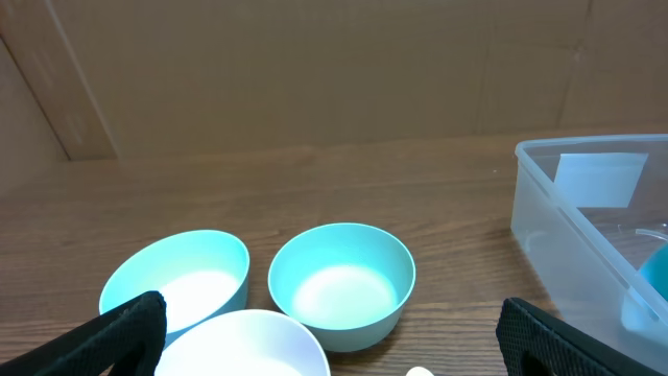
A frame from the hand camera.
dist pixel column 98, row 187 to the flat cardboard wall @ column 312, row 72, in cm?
I'd say 39.1 centimeters.
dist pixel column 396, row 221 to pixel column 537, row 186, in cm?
I'd say 15.8 centimeters.
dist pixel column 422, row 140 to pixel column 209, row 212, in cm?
I'd say 37.3 centimeters.
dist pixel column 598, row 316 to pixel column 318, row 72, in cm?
I'd say 47.1 centimeters.
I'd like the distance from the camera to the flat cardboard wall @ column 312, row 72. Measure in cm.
55.0 centimeters or so.
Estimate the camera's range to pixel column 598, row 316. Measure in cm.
Maybe 22.6 centimeters.
